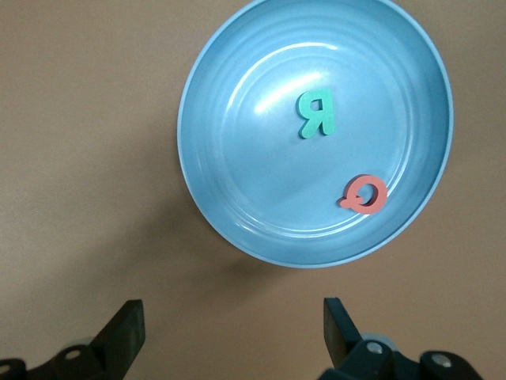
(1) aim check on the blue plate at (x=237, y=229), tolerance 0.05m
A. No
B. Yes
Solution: B. Yes
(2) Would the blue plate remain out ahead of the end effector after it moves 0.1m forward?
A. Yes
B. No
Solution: B. No
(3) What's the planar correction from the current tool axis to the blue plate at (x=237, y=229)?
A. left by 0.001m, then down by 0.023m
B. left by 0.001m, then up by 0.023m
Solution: B. left by 0.001m, then up by 0.023m
